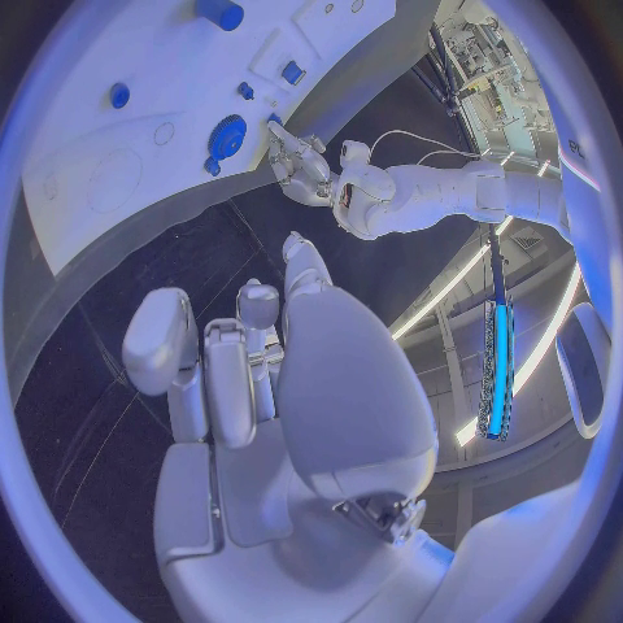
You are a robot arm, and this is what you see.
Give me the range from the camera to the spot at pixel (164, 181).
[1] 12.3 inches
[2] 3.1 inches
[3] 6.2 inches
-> [3] 6.2 inches
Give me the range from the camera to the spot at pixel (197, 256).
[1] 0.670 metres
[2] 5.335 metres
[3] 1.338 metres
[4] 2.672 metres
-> [1] 0.670 metres
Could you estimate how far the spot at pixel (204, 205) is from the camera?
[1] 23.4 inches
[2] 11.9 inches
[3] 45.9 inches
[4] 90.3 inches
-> [2] 11.9 inches
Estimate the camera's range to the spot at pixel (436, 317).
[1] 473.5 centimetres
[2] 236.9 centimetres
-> [2] 236.9 centimetres
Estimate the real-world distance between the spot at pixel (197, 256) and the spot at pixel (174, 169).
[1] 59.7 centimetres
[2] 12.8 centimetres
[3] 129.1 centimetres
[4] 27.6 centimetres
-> [1] 59.7 centimetres
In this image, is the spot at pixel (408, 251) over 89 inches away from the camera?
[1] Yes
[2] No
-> [2] No
